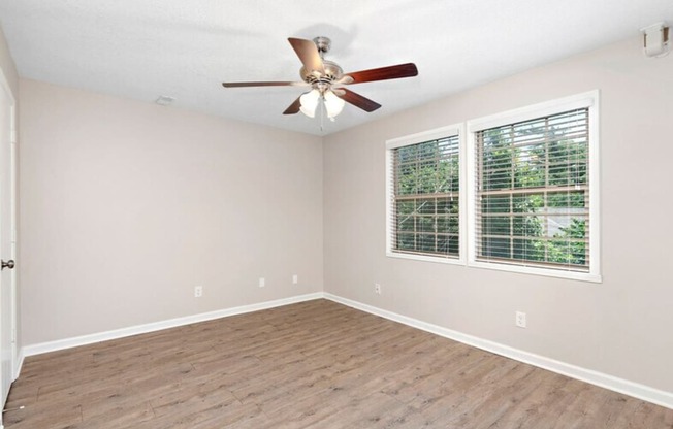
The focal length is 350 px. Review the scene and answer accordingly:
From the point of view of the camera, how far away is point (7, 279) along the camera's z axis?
2521mm

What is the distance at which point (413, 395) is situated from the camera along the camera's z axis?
2.50 meters

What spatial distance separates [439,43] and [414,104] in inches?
53.3

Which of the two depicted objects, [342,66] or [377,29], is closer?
[377,29]

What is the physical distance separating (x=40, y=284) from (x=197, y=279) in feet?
4.74

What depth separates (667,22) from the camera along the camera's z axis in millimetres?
2223

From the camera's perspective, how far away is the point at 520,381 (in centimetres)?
269

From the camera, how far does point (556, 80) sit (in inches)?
112

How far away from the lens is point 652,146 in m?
2.39

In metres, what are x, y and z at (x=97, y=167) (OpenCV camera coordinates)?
(-2.43, -0.48, 3.54)

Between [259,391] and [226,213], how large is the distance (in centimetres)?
242

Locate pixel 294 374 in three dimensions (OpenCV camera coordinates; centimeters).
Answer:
(-34, 130, 282)

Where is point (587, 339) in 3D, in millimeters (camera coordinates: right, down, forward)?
(1940, 968, 2680)

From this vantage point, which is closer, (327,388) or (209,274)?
(327,388)

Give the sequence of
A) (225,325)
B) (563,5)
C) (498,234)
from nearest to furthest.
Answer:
(563,5) → (498,234) → (225,325)

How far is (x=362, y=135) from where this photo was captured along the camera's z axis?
184 inches

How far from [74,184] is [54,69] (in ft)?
3.45

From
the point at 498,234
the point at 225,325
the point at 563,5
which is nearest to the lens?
the point at 563,5

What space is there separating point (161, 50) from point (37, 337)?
2846mm

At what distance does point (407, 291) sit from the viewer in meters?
4.08

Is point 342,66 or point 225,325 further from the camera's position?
point 225,325

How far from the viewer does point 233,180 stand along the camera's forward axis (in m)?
4.48

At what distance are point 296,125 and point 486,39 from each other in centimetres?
278
